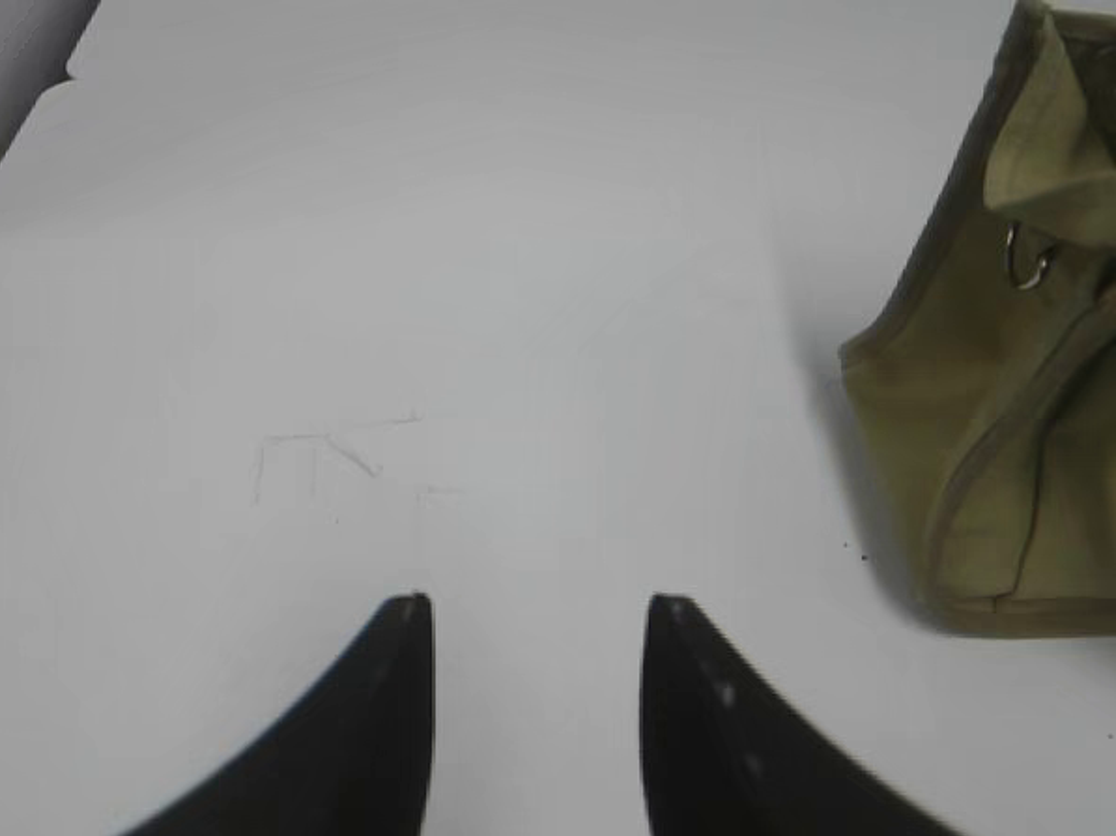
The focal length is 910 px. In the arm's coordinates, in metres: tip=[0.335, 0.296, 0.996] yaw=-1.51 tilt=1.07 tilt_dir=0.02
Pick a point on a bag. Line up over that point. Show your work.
Bag: pixel (1006, 466)
Where the gripper would land: below the picture
Offset right in the picture ≈ 0.126 m
Offset up in the picture ≈ 0.095 m
Picture right, in the arm's axes = (cos(yaw), sin(yaw)) = (cos(-1.51), sin(-1.51)) = (0.061, -0.998)
Picture up, in the arm's axes = (-sin(yaw), cos(yaw)) = (0.998, 0.061)
Move = offset right · picture right + offset up · picture up = 0.126 · (0.061, -0.998) + 0.095 · (0.998, 0.061) = (0.102, -0.120) m
Target = tip + move = (0.335, 0.296) + (0.102, -0.120) = (0.437, 0.176) m
Length of the move = √(0.102² + (-0.120)²) = 0.157 m
Lined up to begin with (within 0.02 m)? 0.157 ≥ 0.02, so no
